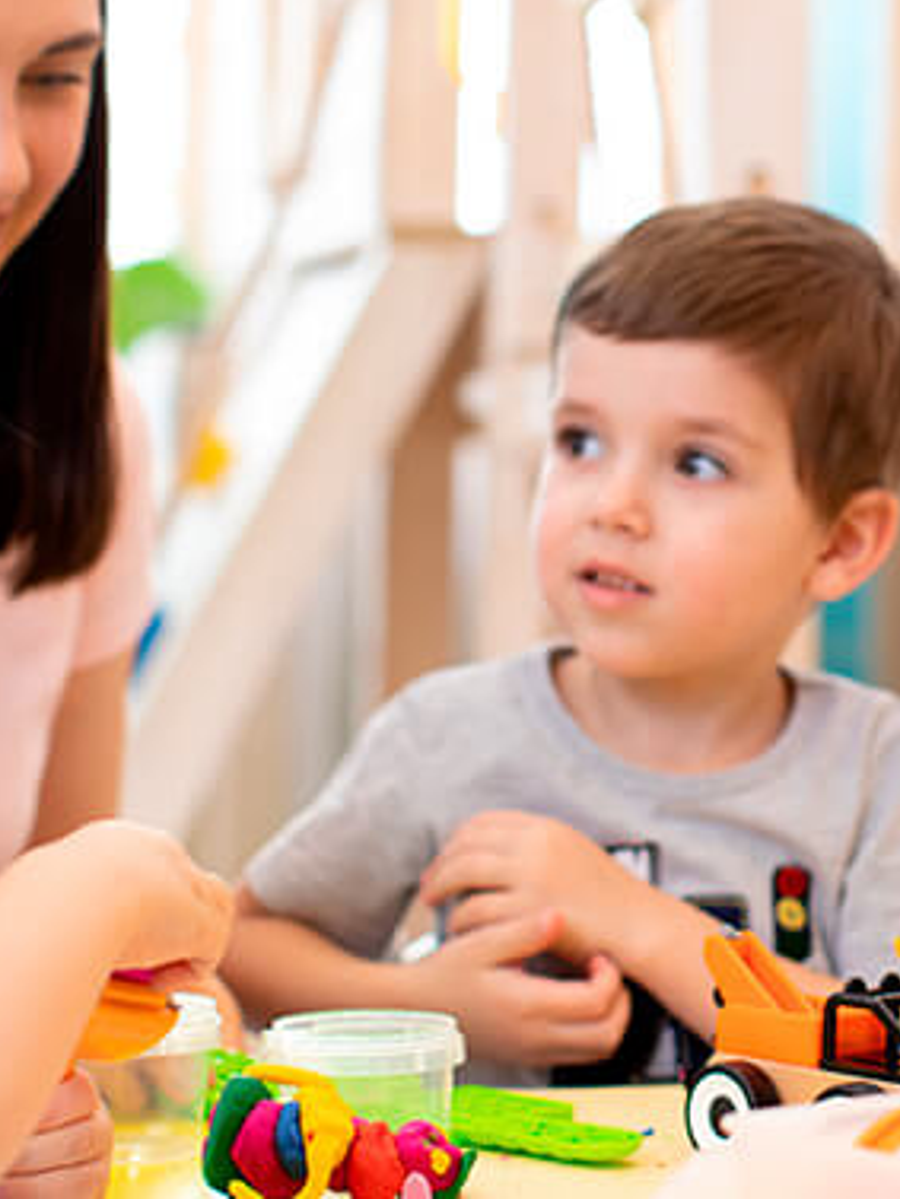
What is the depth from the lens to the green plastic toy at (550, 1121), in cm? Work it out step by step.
Edges: (450, 1113), (643, 1144)
Physical span across the line of sight ≈ 6.6 cm
Span in the image = √((643 - 450)² + (1144 - 1113)²) = 195 px
Focal length ≈ 2460 px
Distance from the camera = focal length × physical span / span in the image = 2460 × 6.6 / 195 = 83.3 cm
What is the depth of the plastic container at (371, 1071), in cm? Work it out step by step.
Edges: (259, 1042), (456, 1076)
Physical span across the line of sight ≈ 6.8 cm
Span in the image = √((456 - 259)² + (1076 - 1042)²) = 200 px
Distance from the camera = focal length × physical span / span in the image = 2460 × 6.8 / 200 = 83.6 cm
